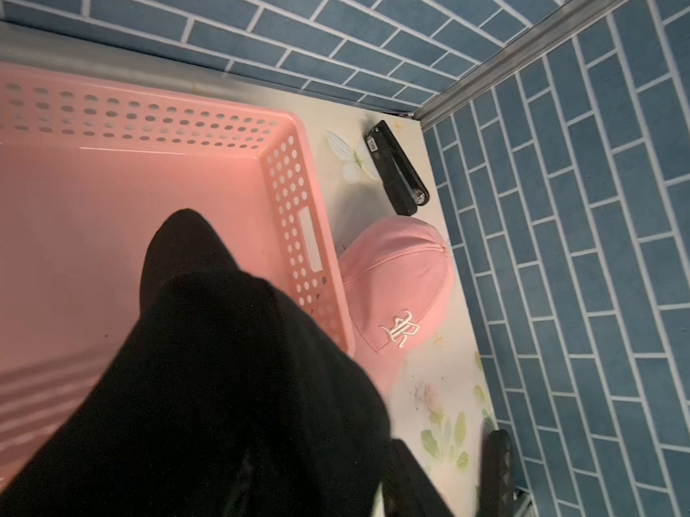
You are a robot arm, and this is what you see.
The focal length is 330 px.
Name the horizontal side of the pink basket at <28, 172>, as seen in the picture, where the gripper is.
right

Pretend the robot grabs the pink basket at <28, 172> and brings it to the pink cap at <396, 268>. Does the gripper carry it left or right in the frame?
right

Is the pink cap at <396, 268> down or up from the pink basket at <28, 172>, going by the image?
down

